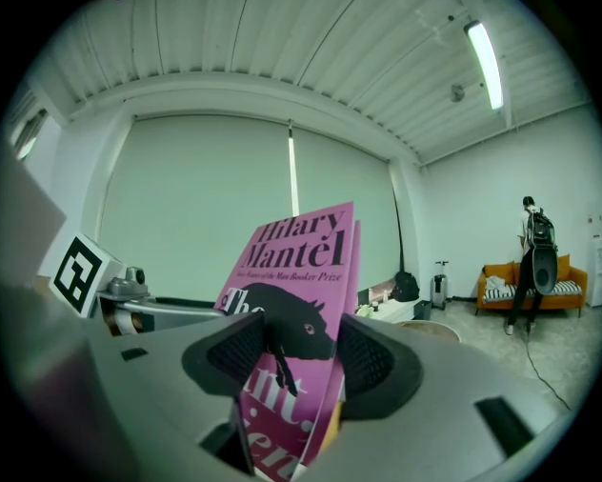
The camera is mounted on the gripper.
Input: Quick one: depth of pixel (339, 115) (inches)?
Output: About 52.2 in.
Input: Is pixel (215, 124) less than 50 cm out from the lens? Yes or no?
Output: no
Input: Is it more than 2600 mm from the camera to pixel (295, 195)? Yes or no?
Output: no
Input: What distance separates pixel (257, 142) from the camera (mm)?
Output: Somewhere near 1176 mm.
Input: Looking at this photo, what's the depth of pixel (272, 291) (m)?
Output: The camera is 0.113 m from pixel (272, 291).
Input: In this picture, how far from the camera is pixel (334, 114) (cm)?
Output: 131.4 cm or so.
